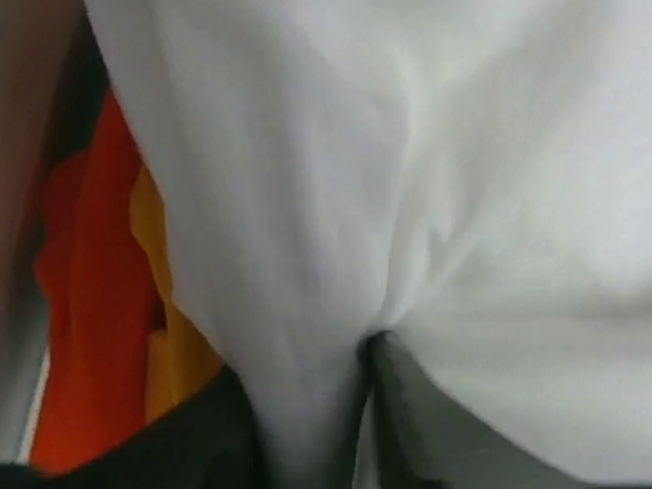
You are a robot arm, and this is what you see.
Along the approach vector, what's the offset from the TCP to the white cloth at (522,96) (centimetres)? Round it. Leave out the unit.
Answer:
4
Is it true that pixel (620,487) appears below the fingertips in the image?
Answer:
yes
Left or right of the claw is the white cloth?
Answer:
right
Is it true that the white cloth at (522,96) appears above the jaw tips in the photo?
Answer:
yes
